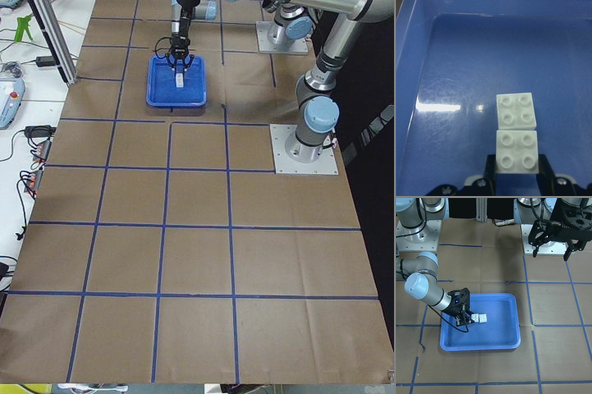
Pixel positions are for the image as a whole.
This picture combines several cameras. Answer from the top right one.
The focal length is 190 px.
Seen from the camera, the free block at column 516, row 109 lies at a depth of 16.3 cm.
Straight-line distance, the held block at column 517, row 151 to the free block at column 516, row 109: 3.7 cm.
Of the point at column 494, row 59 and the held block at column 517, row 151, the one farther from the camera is the point at column 494, row 59.
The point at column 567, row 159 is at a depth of 16.4 cm.
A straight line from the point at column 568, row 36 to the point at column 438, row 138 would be 18.5 cm long.
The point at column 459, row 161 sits 16.6 cm from the camera.
